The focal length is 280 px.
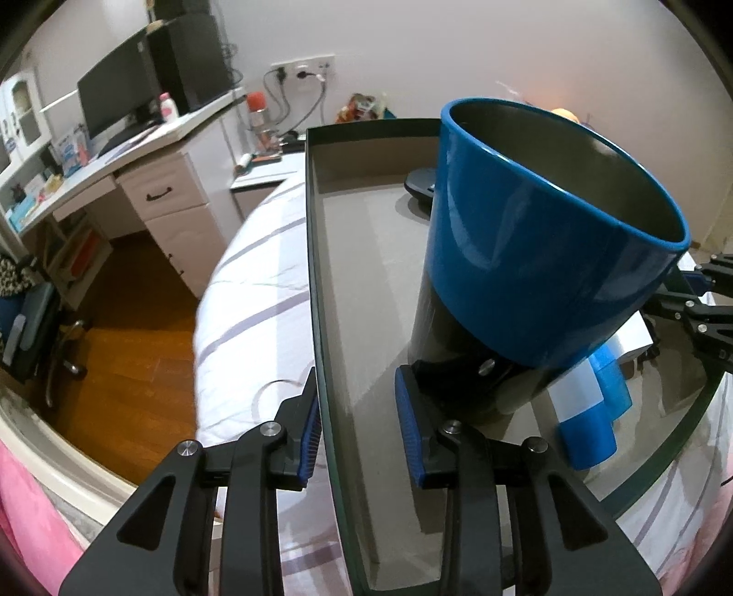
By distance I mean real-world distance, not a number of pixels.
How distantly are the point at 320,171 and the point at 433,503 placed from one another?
9.88 inches

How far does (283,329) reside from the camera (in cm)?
15.1

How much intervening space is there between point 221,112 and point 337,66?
464mm

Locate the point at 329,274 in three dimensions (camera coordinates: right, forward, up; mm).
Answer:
(-18, 173, 17)

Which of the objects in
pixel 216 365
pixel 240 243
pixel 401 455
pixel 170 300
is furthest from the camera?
pixel 170 300

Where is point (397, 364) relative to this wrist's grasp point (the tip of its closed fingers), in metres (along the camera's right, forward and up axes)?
(0.019, 0.006, 0.004)

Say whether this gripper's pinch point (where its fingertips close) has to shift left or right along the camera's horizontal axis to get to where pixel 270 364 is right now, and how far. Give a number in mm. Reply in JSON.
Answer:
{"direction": "left", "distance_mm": 46}

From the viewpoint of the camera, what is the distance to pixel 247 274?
7.07 inches

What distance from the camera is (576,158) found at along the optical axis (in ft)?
0.20

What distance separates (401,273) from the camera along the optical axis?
172mm

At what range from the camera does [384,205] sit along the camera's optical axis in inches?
8.49

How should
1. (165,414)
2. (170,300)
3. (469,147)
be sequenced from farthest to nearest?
(170,300) > (165,414) > (469,147)

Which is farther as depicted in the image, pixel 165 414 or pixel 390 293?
pixel 165 414

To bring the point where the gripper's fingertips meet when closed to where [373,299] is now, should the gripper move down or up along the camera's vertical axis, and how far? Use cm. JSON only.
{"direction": "up", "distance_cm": 3.6}

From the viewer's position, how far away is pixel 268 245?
0.19 metres

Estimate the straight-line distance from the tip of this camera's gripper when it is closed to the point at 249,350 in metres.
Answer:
0.06

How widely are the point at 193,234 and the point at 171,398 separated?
599 millimetres

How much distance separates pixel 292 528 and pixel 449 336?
10.4 cm

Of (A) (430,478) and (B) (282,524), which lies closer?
(A) (430,478)

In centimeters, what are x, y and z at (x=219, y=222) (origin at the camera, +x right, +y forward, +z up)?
(-44.6, 80.0, 25.2)

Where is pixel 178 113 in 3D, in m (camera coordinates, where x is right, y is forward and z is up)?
(-0.580, 0.616, 0.605)

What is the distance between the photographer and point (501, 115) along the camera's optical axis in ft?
0.22

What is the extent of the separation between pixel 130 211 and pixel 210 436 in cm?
194.3

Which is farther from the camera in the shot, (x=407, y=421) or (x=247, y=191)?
(x=247, y=191)

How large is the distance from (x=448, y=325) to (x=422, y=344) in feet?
0.09

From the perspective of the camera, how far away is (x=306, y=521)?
0.302ft

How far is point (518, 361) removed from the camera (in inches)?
2.36
